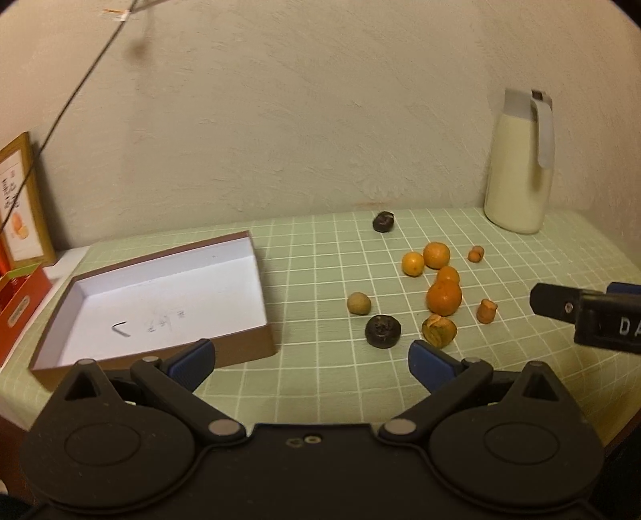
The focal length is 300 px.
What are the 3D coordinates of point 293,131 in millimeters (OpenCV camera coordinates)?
(-40, -255, 498)

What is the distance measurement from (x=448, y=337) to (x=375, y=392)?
0.307 ft

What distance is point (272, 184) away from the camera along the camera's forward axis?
55.5 cm

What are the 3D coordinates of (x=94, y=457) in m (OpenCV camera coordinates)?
(-0.046, 0.038, 0.040)

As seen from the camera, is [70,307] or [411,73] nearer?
[70,307]

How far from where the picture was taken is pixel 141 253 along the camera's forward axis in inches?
19.50

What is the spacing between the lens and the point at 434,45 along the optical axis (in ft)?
1.295

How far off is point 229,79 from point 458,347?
0.541 m

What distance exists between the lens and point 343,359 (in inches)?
11.62

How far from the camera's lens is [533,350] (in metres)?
0.263

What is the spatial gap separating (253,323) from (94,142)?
537 millimetres

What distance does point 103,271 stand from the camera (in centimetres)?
40.2

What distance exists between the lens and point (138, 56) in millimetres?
377

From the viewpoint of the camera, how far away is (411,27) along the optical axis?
37.7cm

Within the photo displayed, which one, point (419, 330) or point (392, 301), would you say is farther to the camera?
point (392, 301)

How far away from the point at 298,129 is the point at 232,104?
0.430 ft

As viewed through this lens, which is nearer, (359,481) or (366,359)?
(359,481)

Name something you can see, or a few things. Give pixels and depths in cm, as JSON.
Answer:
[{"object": "tan ball", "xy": [358, 303], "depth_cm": 33.5}, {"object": "green grid mat", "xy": [320, 379], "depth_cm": 27.6}, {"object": "dark round fruit", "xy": [382, 331], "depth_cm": 29.4}]
